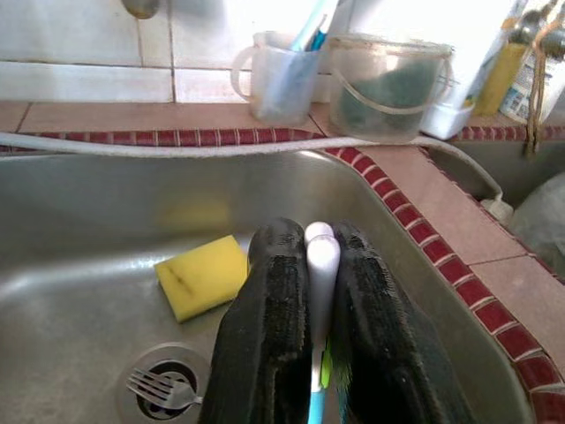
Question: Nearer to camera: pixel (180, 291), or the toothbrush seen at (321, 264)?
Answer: toothbrush seen at (321, 264)

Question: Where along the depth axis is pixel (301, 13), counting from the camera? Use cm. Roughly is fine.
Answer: 37

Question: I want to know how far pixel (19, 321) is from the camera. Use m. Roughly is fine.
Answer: 0.33

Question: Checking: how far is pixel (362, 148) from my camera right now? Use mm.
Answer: 368

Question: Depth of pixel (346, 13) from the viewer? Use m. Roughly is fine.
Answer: 0.39

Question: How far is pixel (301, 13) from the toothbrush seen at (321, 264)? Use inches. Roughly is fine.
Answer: 14

